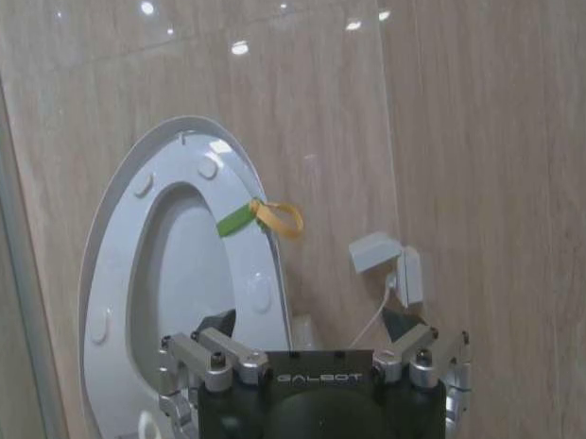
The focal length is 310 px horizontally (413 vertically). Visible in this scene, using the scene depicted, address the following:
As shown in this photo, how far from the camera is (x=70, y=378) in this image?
831 millimetres

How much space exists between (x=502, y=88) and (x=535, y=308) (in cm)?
19.2

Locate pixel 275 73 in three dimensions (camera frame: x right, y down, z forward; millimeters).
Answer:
(-47, -298, 837)

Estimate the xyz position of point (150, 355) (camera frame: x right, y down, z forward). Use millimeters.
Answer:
(-269, 193, 579)

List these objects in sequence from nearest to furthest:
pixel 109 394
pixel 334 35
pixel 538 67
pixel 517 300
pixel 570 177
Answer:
pixel 570 177 → pixel 538 67 → pixel 517 300 → pixel 109 394 → pixel 334 35

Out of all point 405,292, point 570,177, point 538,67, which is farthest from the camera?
point 405,292

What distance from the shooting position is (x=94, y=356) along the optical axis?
537 mm

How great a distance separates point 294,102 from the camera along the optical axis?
0.834 meters

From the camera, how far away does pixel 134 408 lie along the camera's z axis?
0.531m

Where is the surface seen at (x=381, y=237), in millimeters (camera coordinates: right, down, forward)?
(210, 32, 726)

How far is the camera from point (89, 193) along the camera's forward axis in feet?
2.785

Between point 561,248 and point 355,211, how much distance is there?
0.540 m

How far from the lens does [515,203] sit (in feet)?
1.137

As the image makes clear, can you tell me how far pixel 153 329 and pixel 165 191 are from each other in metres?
0.203

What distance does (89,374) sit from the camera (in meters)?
0.534

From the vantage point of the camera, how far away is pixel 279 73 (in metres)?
0.836

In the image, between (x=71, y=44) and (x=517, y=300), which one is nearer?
(x=517, y=300)

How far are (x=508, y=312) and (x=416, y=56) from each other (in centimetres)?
39.4

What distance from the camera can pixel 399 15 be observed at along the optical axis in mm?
671

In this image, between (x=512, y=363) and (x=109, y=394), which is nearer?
(x=512, y=363)

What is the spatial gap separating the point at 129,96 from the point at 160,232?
1.349 ft

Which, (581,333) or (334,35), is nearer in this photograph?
(581,333)

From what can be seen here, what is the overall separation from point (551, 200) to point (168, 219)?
59.2 cm
